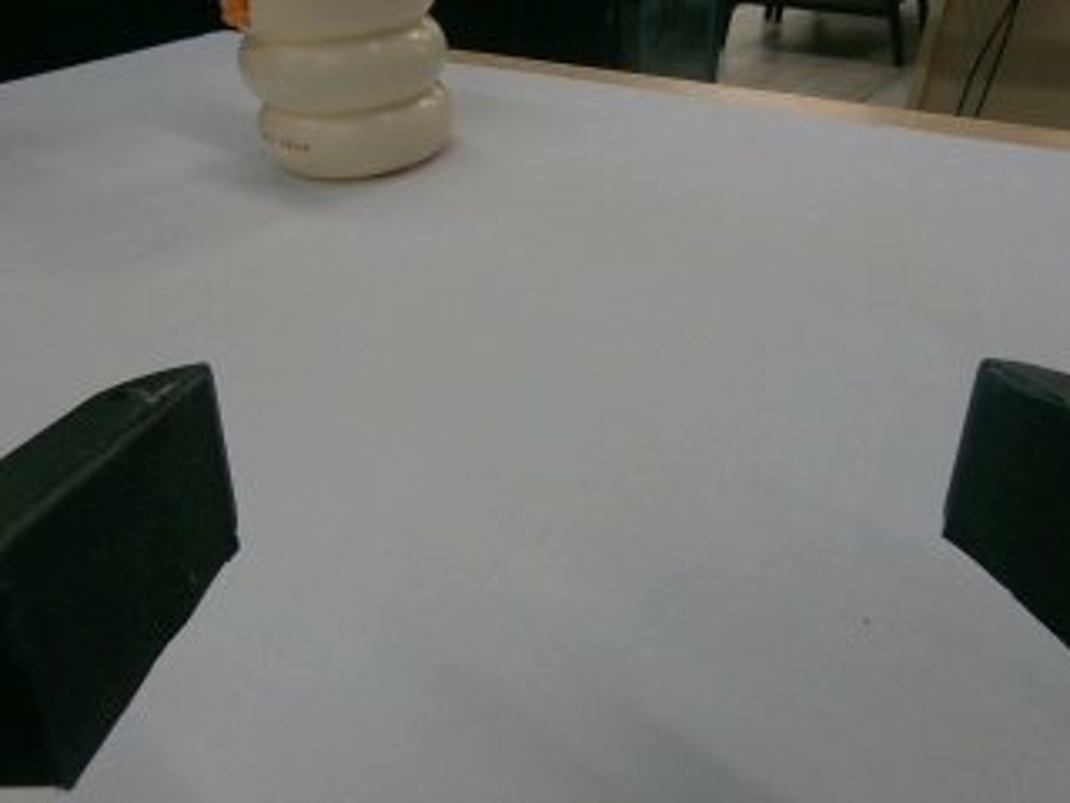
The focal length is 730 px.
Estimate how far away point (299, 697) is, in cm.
14.8
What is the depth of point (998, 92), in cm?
131.5
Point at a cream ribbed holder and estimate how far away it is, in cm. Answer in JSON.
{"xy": [339, 58], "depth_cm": 33.1}
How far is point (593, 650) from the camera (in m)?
0.153
